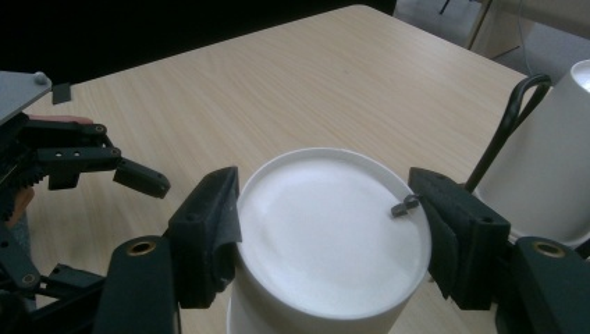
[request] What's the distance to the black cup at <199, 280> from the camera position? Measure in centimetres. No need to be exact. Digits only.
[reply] Can't see any black cup.
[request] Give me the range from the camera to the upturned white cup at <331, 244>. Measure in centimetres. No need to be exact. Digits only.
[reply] 8
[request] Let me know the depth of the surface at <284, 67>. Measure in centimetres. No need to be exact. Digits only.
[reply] 44
